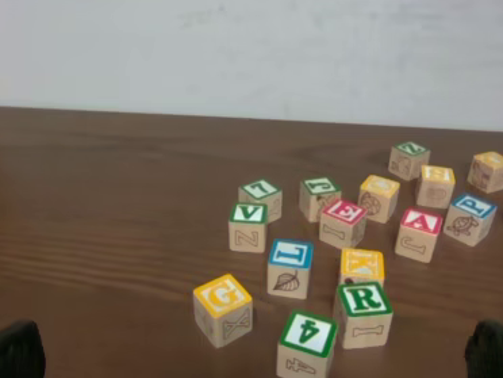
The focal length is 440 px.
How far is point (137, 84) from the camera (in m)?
0.631
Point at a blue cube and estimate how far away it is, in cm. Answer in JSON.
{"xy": [473, 210], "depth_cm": 37.4}
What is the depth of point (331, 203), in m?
0.402
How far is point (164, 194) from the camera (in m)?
0.455
